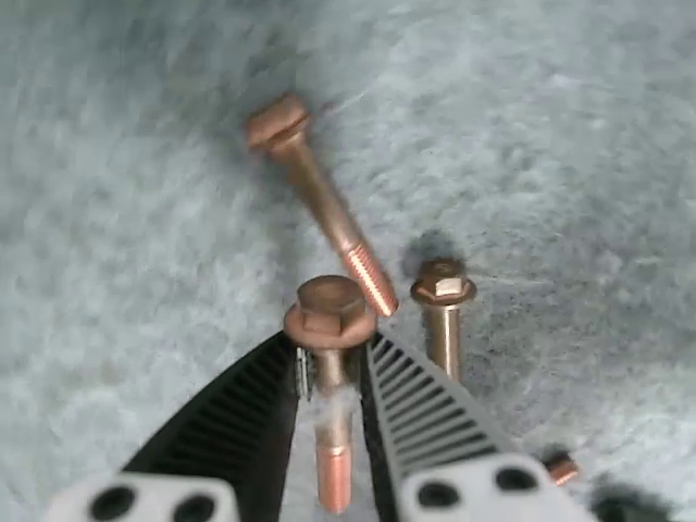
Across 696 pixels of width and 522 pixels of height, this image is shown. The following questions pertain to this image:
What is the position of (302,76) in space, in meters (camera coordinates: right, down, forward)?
(-0.013, -0.053, 0.142)

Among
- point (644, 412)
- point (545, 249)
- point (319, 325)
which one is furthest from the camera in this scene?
point (644, 412)

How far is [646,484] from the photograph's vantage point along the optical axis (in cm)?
19.7

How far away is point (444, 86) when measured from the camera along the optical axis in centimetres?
14.5

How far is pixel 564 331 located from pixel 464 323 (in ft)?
0.118

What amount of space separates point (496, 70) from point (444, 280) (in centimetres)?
6.3

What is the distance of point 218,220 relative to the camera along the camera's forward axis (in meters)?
0.154

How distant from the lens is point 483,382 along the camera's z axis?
17.8 cm

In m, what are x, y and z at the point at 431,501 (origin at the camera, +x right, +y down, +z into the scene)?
(0.012, 0.035, 0.071)

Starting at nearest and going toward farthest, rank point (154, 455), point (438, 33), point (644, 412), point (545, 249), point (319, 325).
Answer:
1. point (154, 455)
2. point (319, 325)
3. point (438, 33)
4. point (545, 249)
5. point (644, 412)

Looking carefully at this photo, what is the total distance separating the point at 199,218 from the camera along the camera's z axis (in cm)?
15.3

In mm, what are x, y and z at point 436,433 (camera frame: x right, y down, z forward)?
(15, 29, 82)

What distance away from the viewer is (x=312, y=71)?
0.465 feet

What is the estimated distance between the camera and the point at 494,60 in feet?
0.469

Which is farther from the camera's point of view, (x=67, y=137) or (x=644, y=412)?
(x=644, y=412)

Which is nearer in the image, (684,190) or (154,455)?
(154,455)

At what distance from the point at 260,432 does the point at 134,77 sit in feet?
0.351

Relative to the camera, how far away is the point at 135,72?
0.140 m

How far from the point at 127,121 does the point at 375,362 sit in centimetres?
10.1

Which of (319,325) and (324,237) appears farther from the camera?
(324,237)

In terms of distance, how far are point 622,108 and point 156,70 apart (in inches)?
5.43

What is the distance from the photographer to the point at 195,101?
14.3cm

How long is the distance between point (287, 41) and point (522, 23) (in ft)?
0.220
